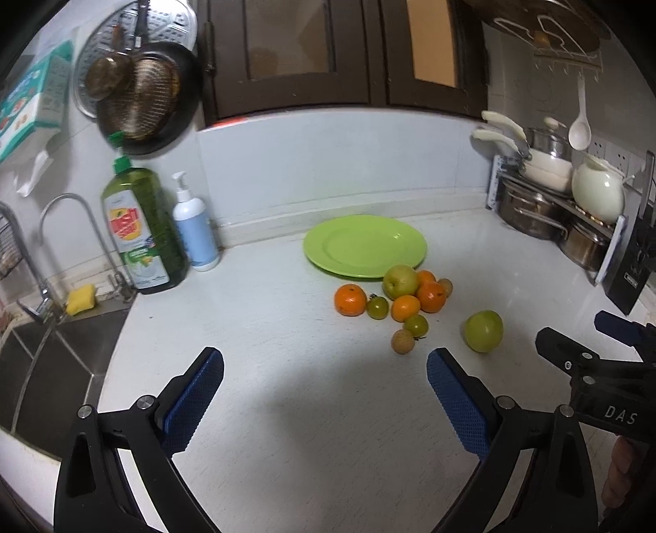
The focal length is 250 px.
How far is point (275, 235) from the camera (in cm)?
51.0
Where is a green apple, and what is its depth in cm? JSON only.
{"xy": [399, 280], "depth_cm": 31.3}
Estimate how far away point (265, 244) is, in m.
0.493
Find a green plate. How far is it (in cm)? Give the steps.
Pixel: (356, 245)
Endpoints: (303, 243), (426, 249)
Size in the image = √((426 - 303)² + (249 - 243)²) = 123 px
Physical size ≈ 21.6 cm
Depth = focal length × physical size / size in the image = 250 × 21.6 / 123 = 43.9 cm
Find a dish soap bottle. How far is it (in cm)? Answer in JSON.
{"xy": [190, 213], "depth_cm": 36.2}
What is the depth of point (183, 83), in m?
0.270
